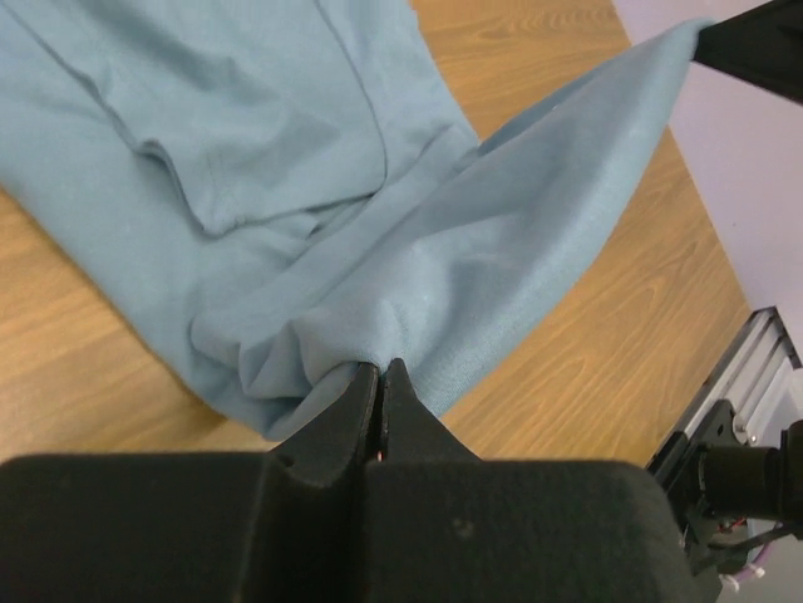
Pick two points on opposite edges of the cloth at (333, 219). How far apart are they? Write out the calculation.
Physical size ≈ 24.7 cm
Endpoints: (37, 219), (616, 219)
Apparent size = 616 - 37 = 579 px
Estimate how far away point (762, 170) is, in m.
0.573
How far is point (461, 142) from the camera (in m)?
0.356
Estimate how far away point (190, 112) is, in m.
0.260
